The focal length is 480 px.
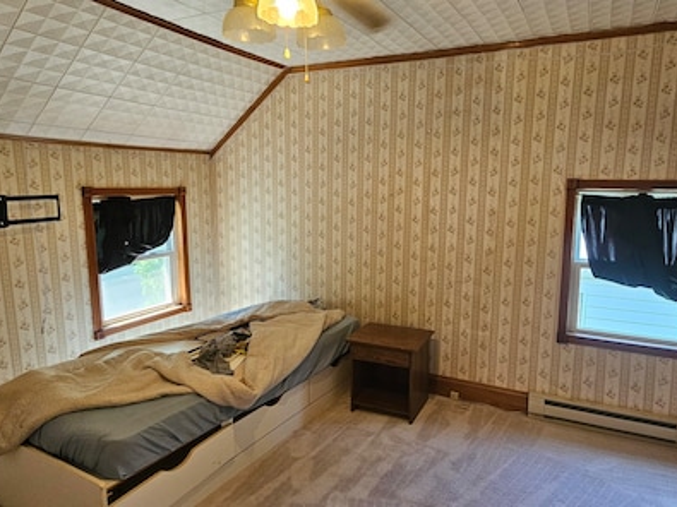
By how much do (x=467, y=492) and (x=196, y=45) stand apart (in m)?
3.03

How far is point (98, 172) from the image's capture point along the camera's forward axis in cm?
368

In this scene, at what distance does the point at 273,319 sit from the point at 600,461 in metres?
2.24

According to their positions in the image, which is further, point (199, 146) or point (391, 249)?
point (199, 146)

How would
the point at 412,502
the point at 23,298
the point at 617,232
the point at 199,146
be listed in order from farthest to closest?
the point at 199,146 > the point at 23,298 > the point at 617,232 > the point at 412,502

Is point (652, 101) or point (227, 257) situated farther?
point (227, 257)

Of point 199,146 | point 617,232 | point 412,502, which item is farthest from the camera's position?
point 199,146

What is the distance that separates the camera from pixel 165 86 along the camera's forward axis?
3307 millimetres

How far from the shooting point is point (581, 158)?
2.83 m

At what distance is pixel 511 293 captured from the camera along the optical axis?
314cm

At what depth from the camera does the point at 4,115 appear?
117 inches

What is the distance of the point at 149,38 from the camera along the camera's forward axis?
9.27ft

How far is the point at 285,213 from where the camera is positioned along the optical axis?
13.3 ft

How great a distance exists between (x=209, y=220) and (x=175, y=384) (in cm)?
226

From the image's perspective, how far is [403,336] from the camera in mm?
3309

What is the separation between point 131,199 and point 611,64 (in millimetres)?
3530

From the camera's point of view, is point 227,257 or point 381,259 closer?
point 381,259

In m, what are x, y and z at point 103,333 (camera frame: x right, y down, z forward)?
(-1.74, 0.60, 3.80)

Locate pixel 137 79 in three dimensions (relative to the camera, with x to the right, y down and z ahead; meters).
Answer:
(-1.23, -1.09, 3.13)

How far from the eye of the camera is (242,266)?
14.5 feet

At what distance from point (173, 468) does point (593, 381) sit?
98.8 inches

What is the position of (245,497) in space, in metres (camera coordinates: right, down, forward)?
(-0.45, 1.22, 2.45)

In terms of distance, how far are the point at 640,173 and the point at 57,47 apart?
3.29 m
